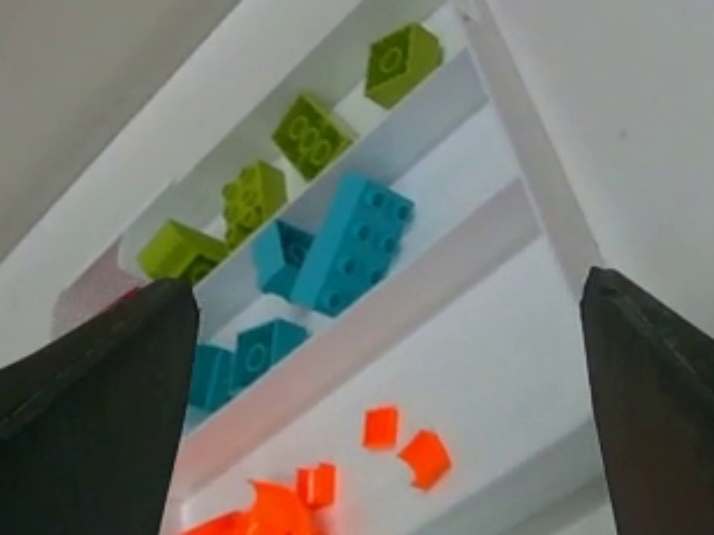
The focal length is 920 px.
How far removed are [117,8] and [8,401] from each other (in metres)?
0.628

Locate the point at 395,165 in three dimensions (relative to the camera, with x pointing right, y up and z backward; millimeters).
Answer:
(18, 49, -435)

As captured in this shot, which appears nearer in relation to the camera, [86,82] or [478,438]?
[478,438]

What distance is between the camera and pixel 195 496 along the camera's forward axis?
47.7 centimetres

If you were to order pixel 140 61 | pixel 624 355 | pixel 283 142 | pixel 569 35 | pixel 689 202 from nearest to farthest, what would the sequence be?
pixel 624 355 → pixel 689 202 → pixel 569 35 → pixel 283 142 → pixel 140 61

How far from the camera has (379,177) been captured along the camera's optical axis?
439 millimetres

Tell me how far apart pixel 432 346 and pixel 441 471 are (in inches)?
2.09

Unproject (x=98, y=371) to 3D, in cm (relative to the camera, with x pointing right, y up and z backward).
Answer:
(-3.0, -1.2, -11.1)

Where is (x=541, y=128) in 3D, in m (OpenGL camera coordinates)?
(0.078, 0.059, -0.380)

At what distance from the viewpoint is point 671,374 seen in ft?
0.325

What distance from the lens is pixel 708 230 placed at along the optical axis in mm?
308

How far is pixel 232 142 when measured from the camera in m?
0.514

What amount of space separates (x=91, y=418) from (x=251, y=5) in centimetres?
56.5

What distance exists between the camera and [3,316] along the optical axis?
77.9cm

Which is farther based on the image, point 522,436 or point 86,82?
point 86,82

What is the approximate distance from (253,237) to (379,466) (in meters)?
0.135

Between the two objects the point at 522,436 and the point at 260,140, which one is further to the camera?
the point at 260,140

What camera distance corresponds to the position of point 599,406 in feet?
0.457

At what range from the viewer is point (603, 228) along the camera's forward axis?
0.343m

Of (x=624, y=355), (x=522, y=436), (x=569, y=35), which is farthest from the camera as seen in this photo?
(x=569, y=35)

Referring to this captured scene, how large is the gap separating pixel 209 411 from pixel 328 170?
0.128 metres

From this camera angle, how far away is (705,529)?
88 mm

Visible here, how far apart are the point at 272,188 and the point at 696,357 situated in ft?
1.344
